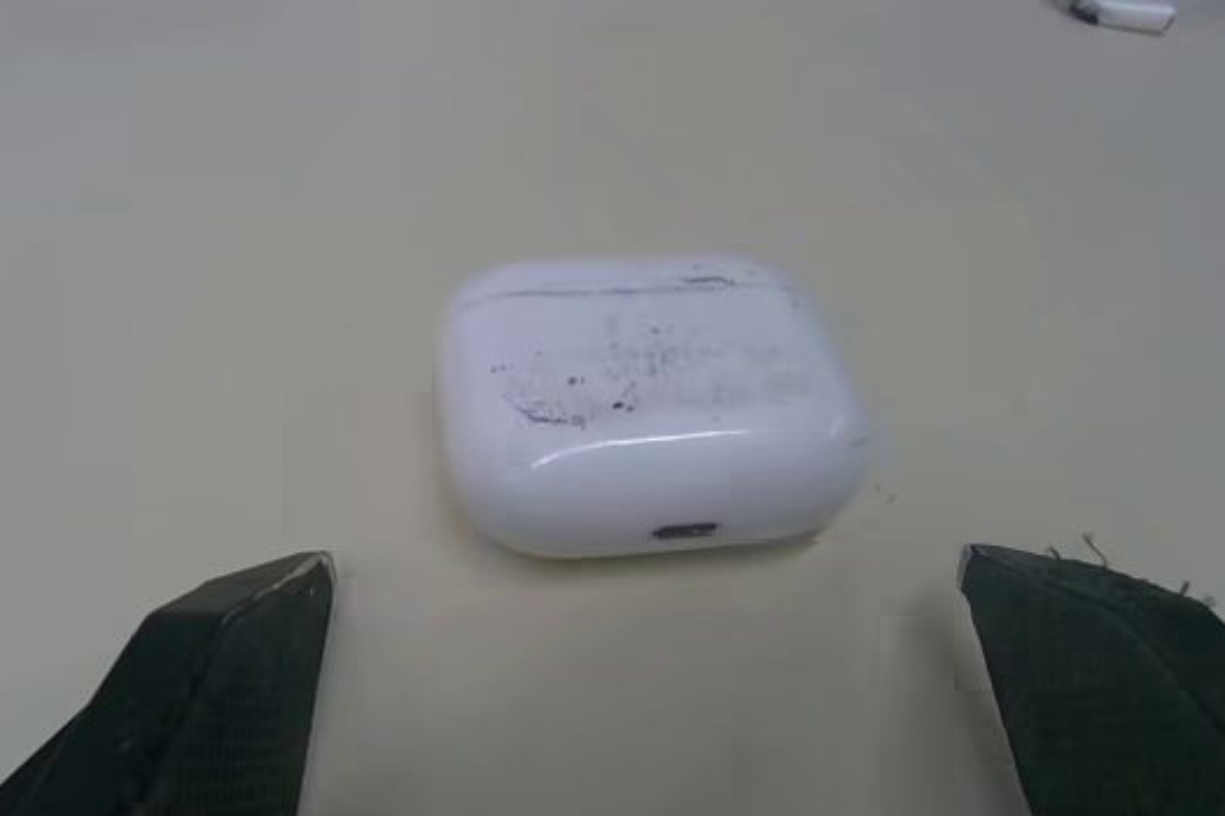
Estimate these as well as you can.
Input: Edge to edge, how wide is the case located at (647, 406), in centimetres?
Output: about 4.8cm
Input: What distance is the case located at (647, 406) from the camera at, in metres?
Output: about 0.102m
